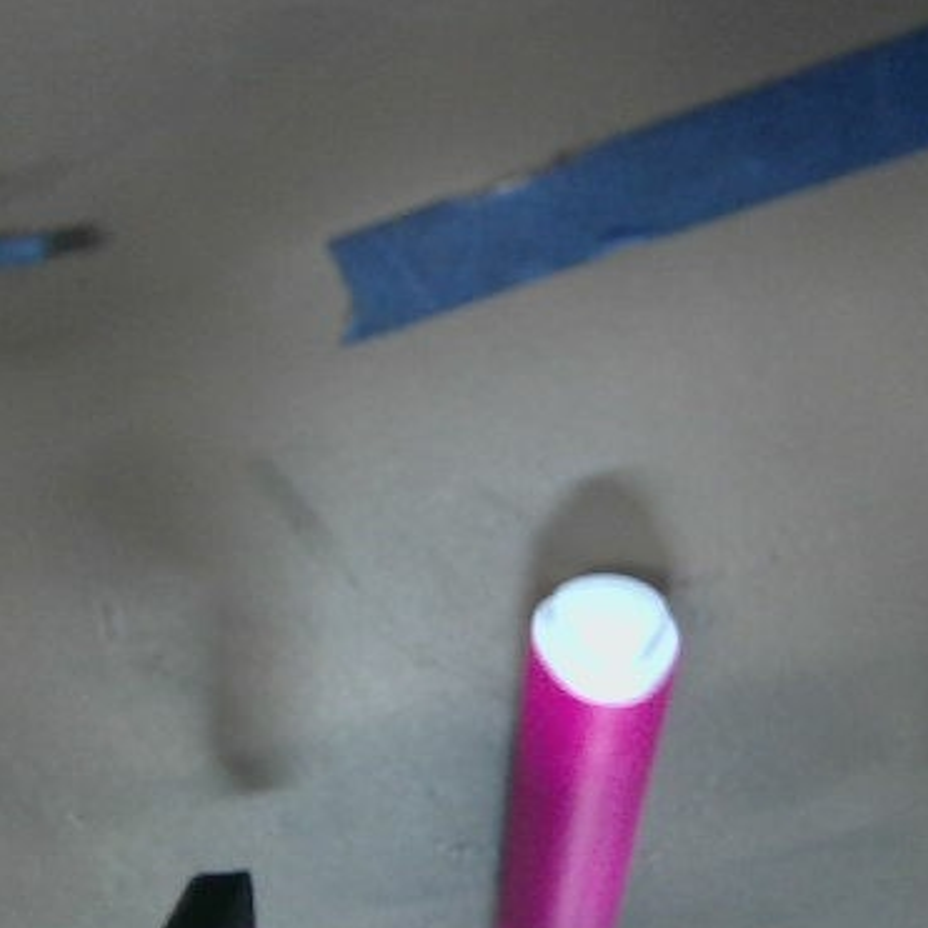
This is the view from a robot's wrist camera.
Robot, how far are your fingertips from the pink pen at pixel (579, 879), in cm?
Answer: 2.5 centimetres
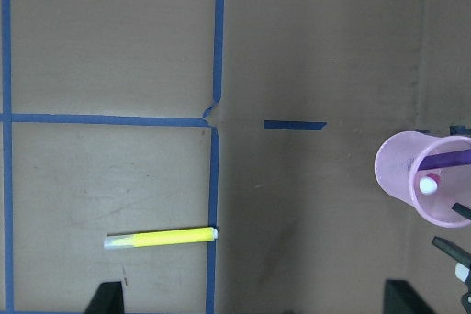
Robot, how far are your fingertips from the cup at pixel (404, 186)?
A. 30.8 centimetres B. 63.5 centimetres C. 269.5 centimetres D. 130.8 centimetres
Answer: A
